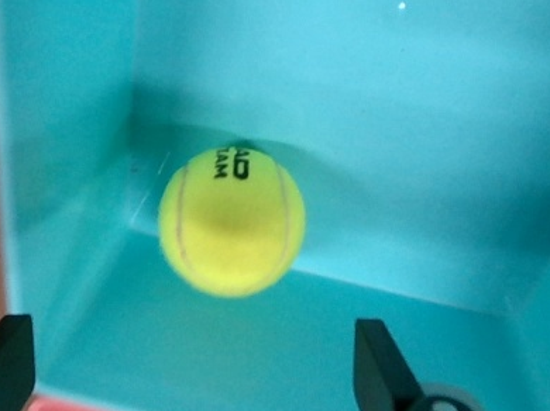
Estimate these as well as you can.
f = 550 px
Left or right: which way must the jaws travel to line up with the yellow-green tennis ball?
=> right
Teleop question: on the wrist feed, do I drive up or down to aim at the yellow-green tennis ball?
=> up
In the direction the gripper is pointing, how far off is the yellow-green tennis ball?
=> 57 millimetres
